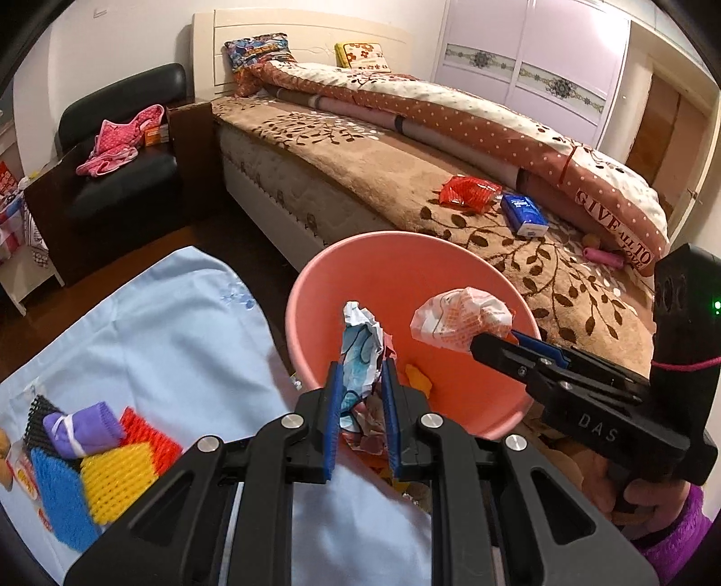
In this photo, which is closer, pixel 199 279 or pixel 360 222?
pixel 199 279

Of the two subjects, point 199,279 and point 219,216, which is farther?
point 219,216

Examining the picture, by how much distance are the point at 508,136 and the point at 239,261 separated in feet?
3.039

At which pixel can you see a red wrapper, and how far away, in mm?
(469, 190), 371 mm

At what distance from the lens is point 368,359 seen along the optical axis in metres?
0.135

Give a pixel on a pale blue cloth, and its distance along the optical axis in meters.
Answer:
[171,316], 0.212 meters

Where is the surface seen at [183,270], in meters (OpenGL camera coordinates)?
(-0.177, 0.027, -0.234)

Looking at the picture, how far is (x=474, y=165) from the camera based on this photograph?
0.505 m

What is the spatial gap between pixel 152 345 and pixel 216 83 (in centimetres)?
164.7

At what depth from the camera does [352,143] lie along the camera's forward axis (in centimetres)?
53.7

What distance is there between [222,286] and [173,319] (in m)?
0.060

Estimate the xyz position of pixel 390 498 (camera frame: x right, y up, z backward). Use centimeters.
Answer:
(2.0, -14.0, -15.6)

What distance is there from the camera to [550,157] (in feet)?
1.141

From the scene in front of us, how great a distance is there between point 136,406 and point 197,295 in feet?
0.390

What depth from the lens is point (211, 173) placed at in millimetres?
971

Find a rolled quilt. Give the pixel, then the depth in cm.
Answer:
(451, 104), 46.1 cm

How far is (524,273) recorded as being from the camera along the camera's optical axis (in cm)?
31.1

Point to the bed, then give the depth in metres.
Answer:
[370, 149], 0.515 metres

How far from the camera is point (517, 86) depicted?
1.632m

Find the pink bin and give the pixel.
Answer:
[406, 271]

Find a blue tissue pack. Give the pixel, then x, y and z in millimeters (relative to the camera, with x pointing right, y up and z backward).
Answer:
(524, 214), at (237, 120, -342)

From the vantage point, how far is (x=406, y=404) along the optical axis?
0.292 feet
